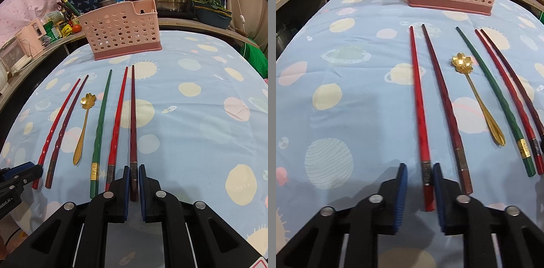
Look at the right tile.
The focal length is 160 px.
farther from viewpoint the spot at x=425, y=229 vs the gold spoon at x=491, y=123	gold spoon at x=491, y=123
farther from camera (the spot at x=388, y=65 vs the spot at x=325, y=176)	spot at x=388, y=65
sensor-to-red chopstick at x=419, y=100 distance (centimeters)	16
